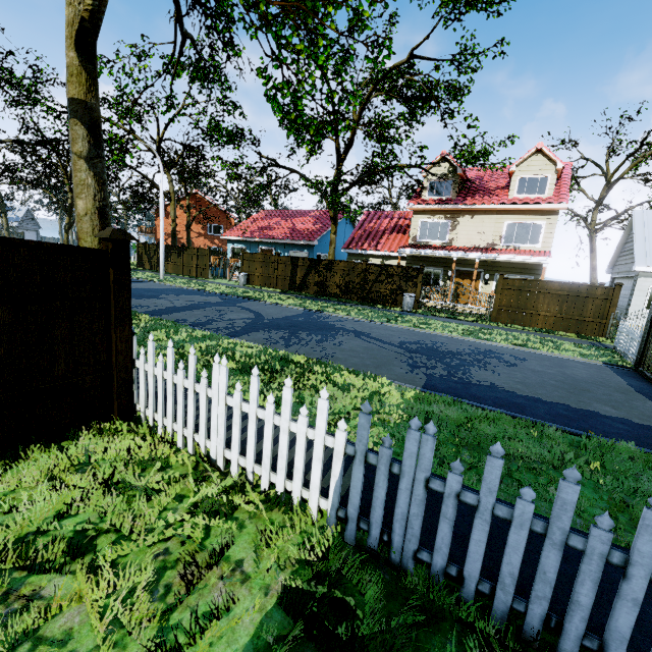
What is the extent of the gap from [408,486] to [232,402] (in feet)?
5.84

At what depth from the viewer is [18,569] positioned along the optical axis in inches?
83.7

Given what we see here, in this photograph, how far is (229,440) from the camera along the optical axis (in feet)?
13.0

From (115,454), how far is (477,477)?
12.8 feet

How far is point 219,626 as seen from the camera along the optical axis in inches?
76.4

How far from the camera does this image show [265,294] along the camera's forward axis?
1955cm

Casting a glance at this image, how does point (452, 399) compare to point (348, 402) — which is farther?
point (452, 399)

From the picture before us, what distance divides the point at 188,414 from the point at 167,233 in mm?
46509

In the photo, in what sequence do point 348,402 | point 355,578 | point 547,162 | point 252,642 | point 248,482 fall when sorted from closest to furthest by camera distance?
point 252,642 < point 355,578 < point 248,482 < point 348,402 < point 547,162

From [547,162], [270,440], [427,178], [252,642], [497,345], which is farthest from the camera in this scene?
[427,178]

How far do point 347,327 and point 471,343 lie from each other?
14.7 feet

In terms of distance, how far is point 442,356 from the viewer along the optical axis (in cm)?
952

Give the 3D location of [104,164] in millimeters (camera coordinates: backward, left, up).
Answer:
(-9484, 6446, 4698)

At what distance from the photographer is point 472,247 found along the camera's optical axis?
19875 millimetres

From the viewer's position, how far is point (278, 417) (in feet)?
9.57

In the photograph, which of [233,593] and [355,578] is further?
[355,578]

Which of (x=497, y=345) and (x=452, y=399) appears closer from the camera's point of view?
(x=452, y=399)

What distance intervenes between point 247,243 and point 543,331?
2438 centimetres

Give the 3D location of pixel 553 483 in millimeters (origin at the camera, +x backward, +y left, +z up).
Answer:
(-3693, -2580, -1783)

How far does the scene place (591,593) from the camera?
1.84 m

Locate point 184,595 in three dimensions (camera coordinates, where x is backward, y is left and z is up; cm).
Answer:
(-202, 88, -167)

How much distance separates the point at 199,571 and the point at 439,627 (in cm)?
161

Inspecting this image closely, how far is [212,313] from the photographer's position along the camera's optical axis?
42.1ft
